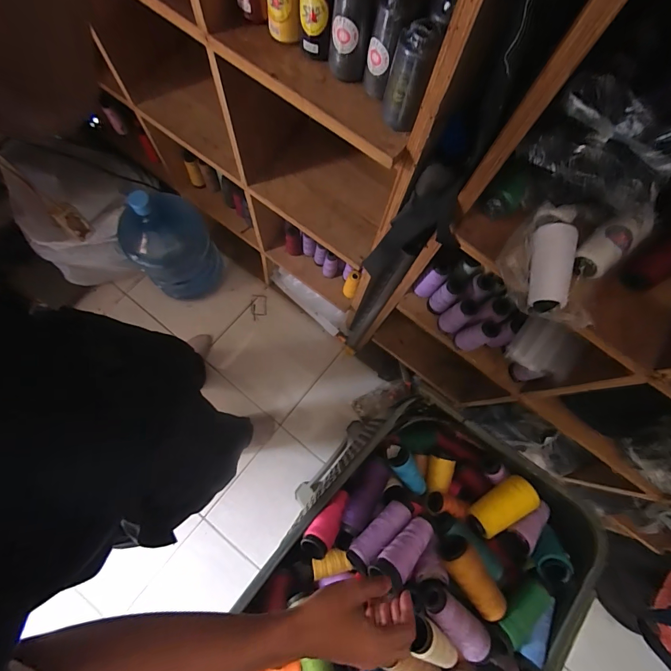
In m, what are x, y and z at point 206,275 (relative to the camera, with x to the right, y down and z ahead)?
(-0.451, -0.210, 1.233)

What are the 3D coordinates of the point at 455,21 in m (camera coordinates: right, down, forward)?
(0.107, -0.280, 0.315)

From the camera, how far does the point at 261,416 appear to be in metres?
1.307

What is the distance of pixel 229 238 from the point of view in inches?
52.57

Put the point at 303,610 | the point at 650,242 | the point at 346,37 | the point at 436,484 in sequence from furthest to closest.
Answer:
the point at 436,484, the point at 650,242, the point at 346,37, the point at 303,610

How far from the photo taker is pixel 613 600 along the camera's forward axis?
111.5 cm

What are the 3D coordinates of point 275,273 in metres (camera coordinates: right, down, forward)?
(-0.210, -0.216, 1.237)

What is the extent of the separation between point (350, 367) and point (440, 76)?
1067 millimetres

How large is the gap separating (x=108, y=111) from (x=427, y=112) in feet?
3.606

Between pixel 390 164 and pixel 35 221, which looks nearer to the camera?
pixel 390 164

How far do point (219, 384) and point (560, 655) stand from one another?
1.172 meters

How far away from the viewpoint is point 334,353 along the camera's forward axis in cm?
137.7

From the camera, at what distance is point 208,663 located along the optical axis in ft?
1.075

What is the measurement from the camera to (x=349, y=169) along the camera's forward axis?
823 mm

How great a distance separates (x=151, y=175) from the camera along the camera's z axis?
1.182 meters

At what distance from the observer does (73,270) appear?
48.73 inches

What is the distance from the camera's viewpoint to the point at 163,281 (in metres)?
1.177

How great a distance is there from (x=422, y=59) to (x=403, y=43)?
0.025m

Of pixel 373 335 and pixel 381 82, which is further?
pixel 373 335

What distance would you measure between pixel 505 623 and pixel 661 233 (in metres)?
0.574

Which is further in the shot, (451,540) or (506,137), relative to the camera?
(451,540)

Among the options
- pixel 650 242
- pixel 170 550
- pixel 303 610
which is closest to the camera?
pixel 303 610

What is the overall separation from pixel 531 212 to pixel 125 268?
1.296 meters
